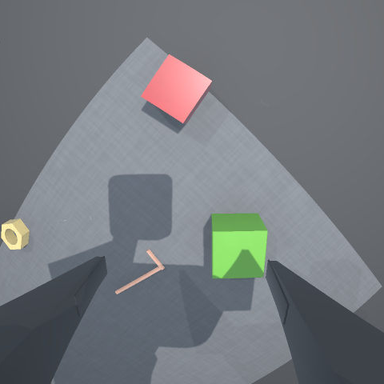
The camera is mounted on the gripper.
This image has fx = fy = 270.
which farther the block at (237, 246) or the hex key at (146, 275): the hex key
depth separation the cube at (177, 89) to the nut at (11, 236): 6 cm
the hex key at (146, 275) / the cube at (177, 89) distance: 15 cm
the spot at (204, 243) z distance from camera: 21 cm
